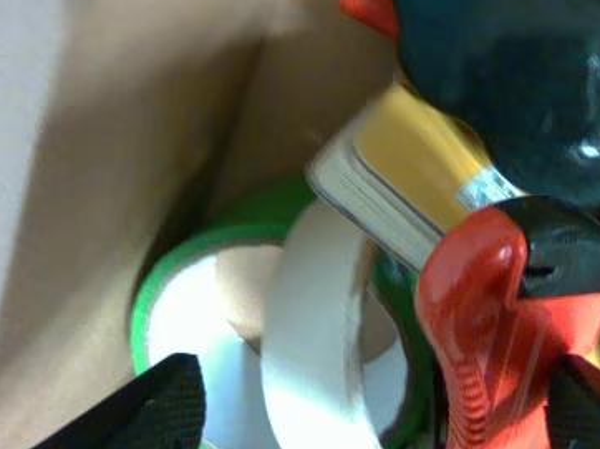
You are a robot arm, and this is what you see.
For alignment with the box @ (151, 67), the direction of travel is left.
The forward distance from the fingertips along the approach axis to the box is 47 millimeters.
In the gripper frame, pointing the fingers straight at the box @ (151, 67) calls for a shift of 47 millimeters left and 45 millimeters up.
